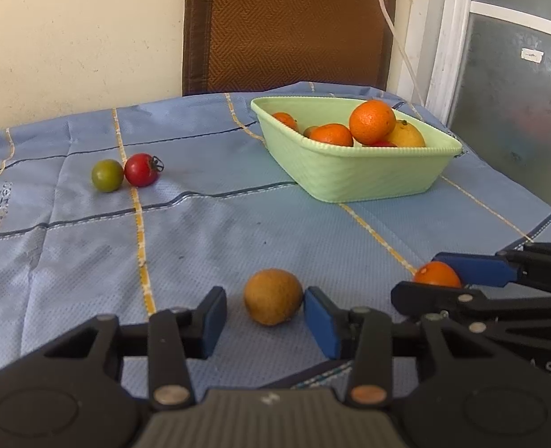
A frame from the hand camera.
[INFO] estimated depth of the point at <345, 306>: 17.5 cm
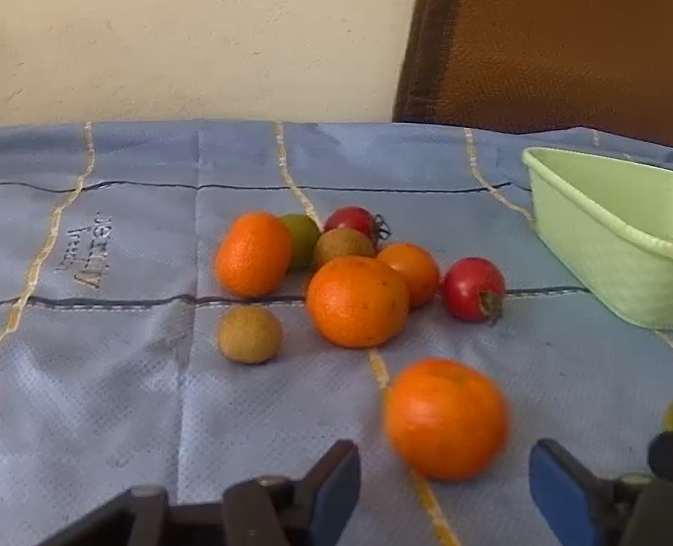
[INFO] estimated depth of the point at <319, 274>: 22.8 cm
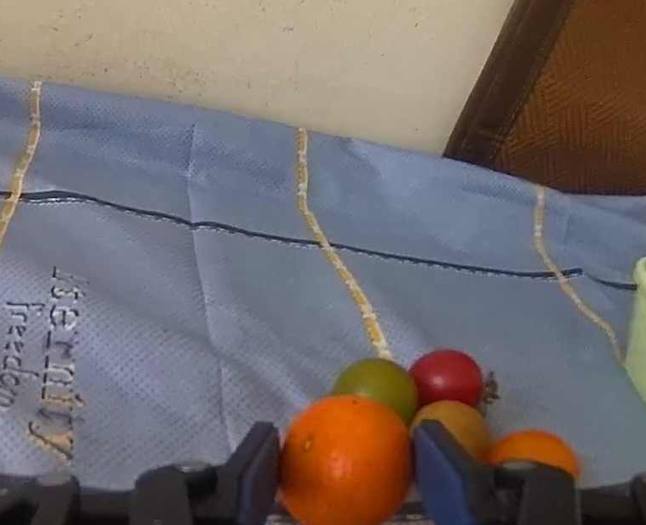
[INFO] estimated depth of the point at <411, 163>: 38.8 cm
